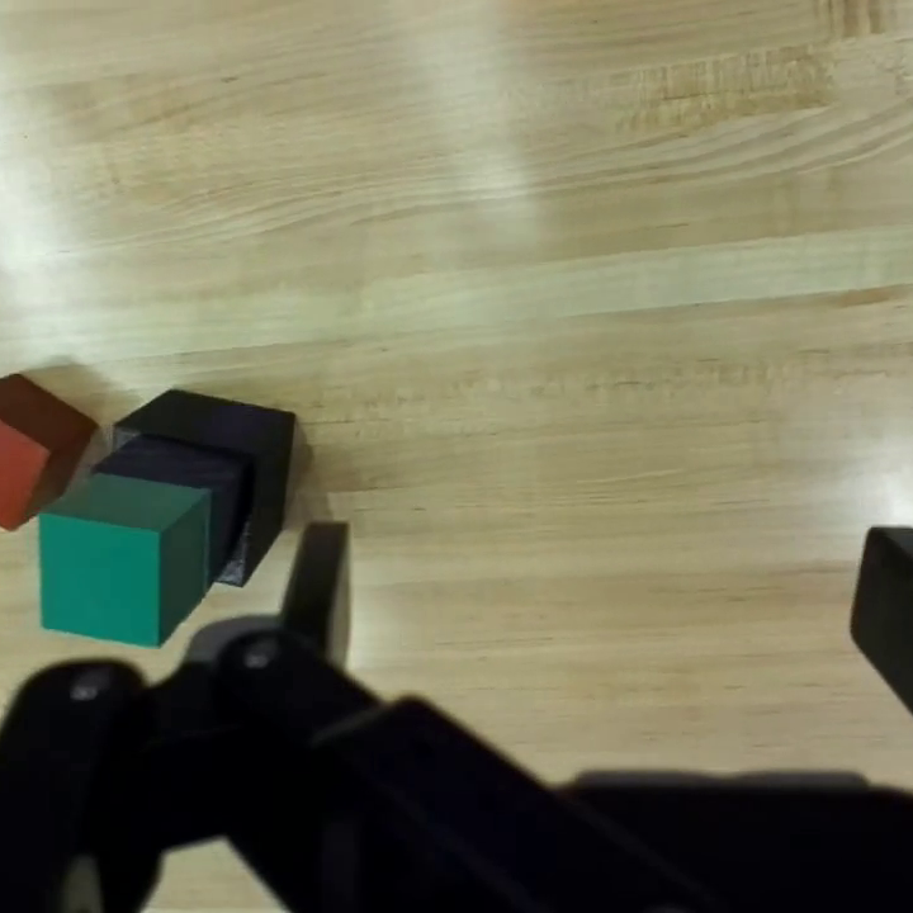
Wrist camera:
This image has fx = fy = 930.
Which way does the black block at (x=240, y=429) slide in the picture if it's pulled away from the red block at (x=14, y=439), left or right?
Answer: Right.
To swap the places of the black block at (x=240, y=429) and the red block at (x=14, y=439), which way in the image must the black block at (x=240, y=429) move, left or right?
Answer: Left.
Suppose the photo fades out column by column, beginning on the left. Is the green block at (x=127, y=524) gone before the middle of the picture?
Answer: Yes.
